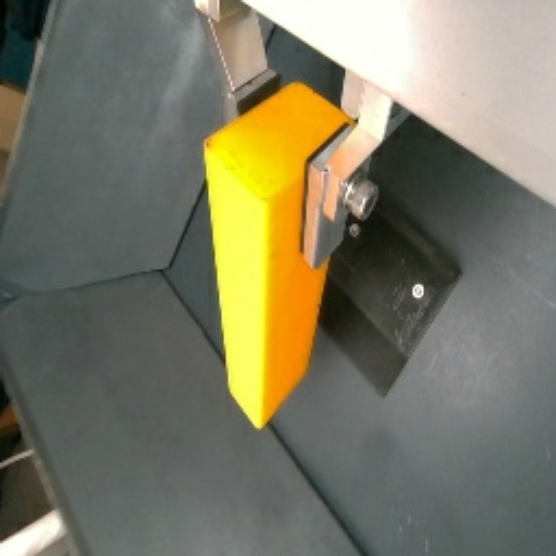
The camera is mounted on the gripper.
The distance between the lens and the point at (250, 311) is 15.0 centimetres.
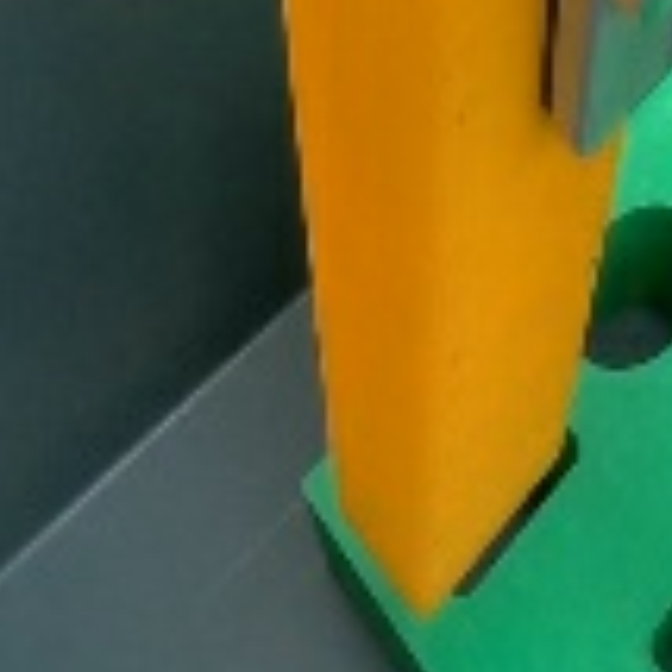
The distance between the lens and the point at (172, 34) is 31.9 centimetres.
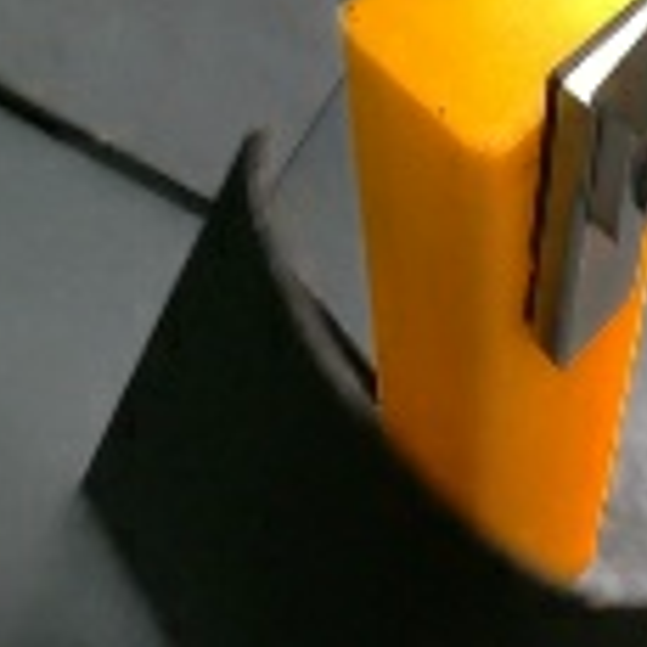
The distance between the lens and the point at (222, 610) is 18.1 centimetres.
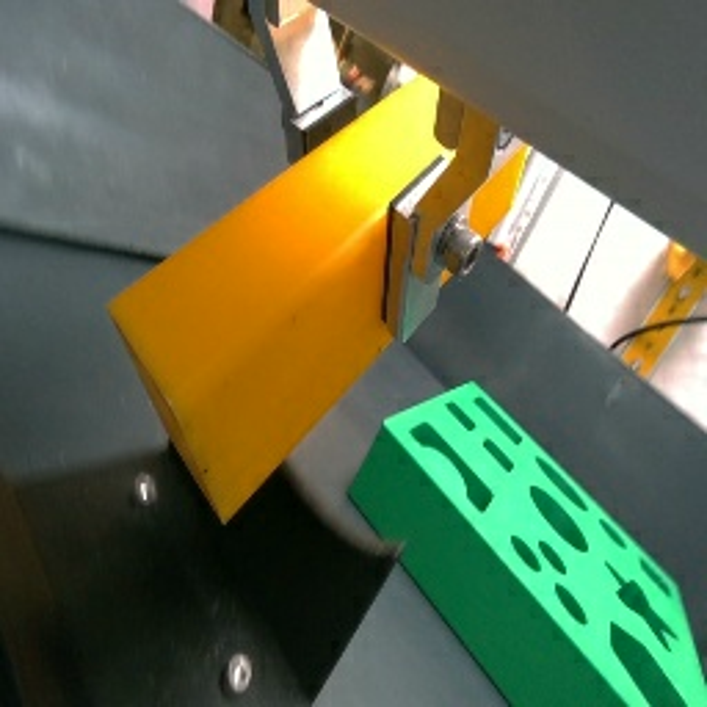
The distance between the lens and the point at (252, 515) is 19.2 centimetres.
